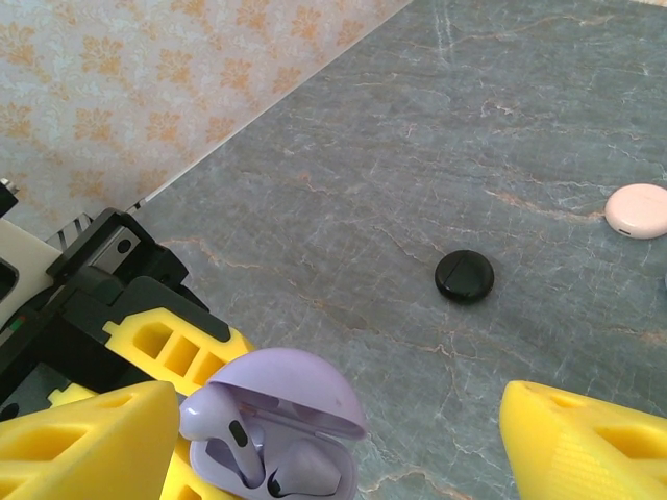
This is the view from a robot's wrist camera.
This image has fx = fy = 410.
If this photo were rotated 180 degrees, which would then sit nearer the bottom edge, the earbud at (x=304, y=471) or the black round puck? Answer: The black round puck
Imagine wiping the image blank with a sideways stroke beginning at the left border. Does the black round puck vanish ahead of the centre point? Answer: No
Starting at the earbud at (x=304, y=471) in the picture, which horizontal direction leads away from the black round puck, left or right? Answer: Left
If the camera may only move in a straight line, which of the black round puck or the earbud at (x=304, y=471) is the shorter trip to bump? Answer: The earbud
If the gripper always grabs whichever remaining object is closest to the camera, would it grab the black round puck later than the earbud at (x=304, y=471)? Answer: Yes
